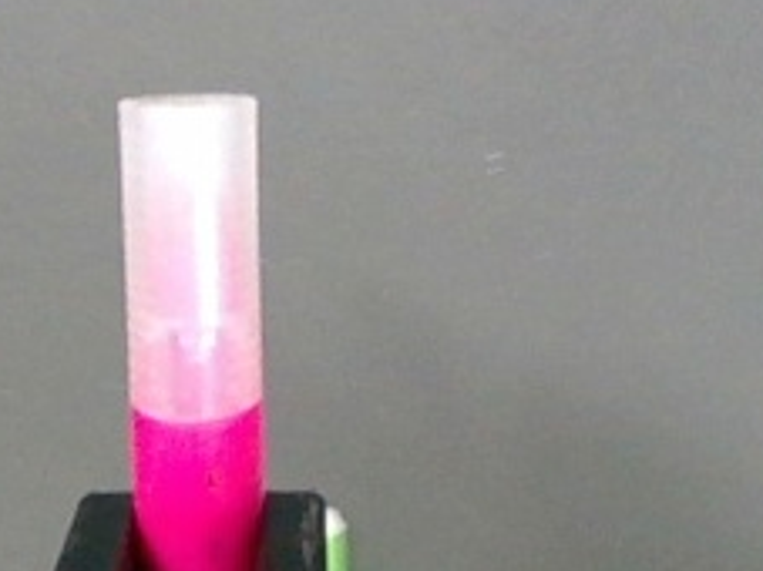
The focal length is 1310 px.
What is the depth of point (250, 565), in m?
0.147
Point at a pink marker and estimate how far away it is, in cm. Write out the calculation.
Location: (189, 172)
Edge pixels: (137, 512), (262, 509)
Span in the image = √((262 - 137)² + (512 - 509)²) = 125 px
Actual span ≈ 1.4 cm
Depth = focal length × actual span / span in the image = 1310 × 1.4 / 125 = 14.7 cm
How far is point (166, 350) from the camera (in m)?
0.142
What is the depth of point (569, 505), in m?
0.404
